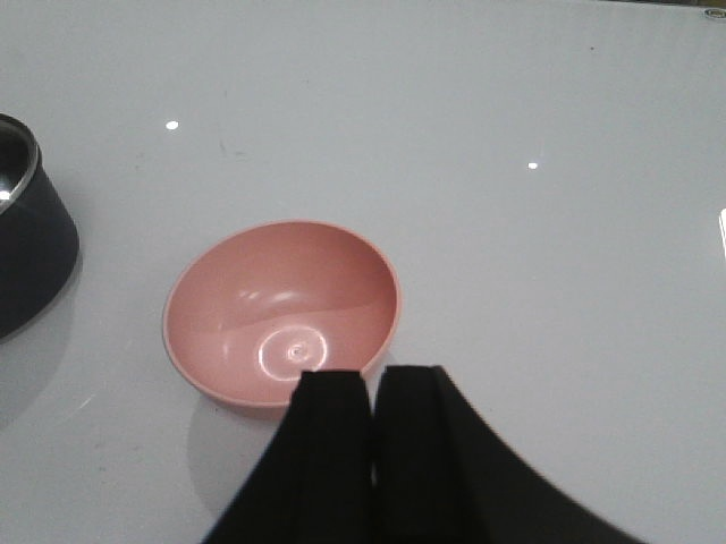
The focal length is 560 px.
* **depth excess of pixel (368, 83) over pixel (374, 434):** 50.7 cm
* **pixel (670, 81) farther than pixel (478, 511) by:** 50.4 cm
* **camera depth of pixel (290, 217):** 45.8 cm
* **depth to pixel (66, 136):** 55.2 cm
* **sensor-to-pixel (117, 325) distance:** 38.9 cm
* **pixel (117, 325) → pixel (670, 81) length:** 56.8 cm
